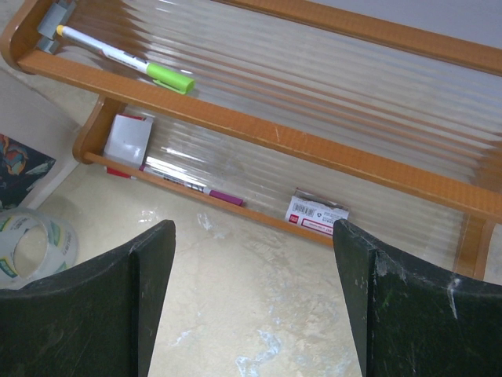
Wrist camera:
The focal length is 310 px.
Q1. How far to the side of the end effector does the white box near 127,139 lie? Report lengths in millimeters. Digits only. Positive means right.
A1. -169

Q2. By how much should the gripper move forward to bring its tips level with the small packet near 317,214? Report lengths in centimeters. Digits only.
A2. 12.5

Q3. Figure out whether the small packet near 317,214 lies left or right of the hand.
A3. right

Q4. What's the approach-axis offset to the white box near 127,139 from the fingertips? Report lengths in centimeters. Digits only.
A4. 22.7

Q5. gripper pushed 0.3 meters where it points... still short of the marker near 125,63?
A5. No.

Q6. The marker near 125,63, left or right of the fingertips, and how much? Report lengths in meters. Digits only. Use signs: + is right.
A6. -0.111

